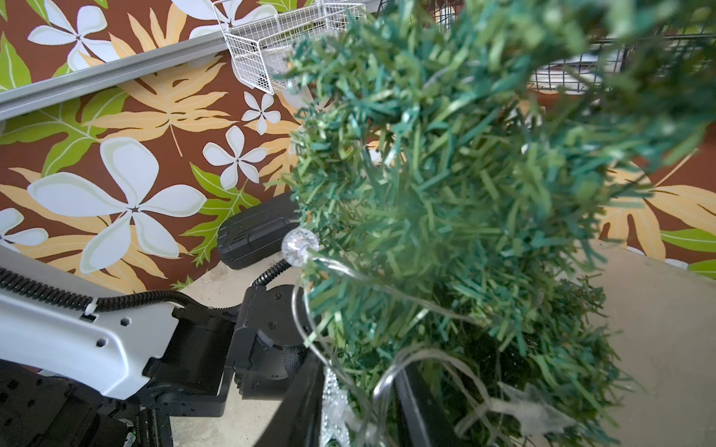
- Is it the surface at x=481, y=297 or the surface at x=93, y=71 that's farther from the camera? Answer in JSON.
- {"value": "surface at x=93, y=71"}
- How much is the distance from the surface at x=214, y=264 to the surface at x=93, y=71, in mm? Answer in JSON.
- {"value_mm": 440}
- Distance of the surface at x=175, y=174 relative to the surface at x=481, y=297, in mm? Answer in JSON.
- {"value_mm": 653}
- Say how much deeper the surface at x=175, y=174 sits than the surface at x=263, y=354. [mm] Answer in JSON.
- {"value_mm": 337}
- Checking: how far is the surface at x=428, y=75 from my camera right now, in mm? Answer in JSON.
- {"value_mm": 65}
